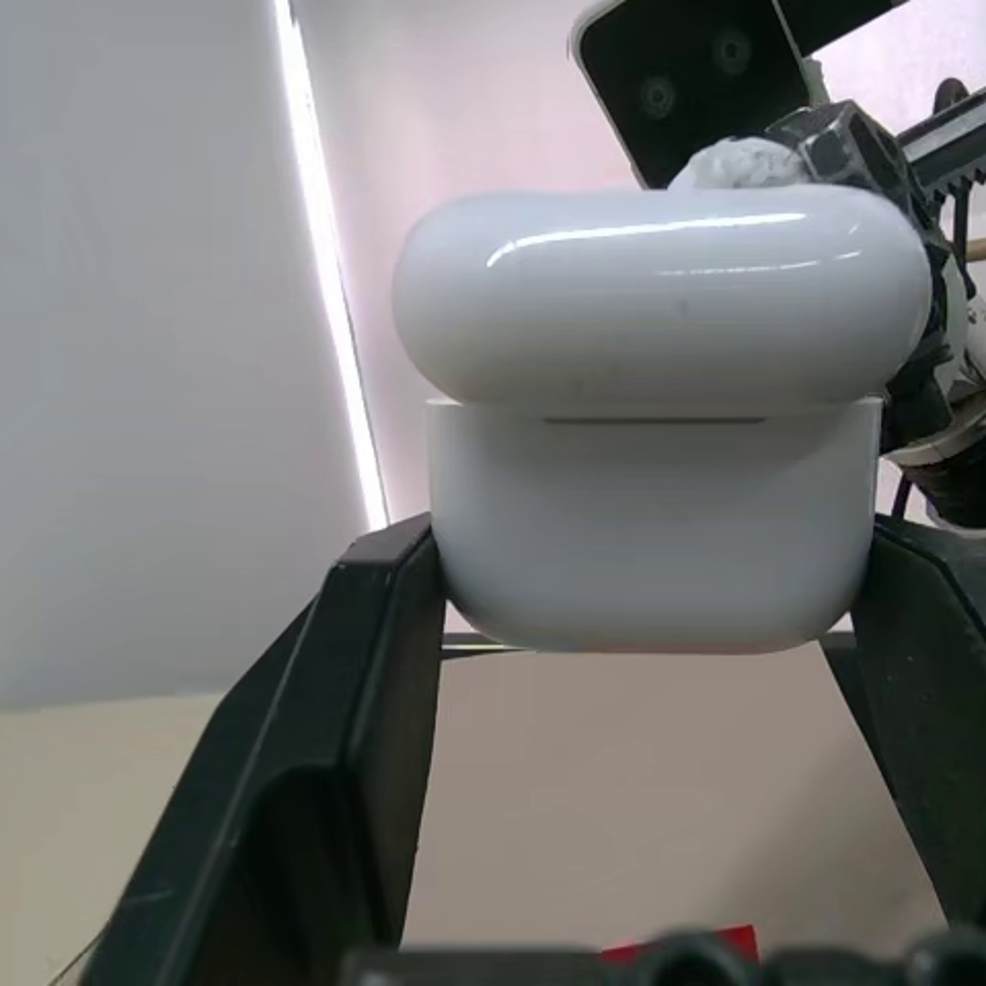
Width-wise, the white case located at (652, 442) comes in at 4.8cm.
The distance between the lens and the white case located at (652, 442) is 8.5cm.
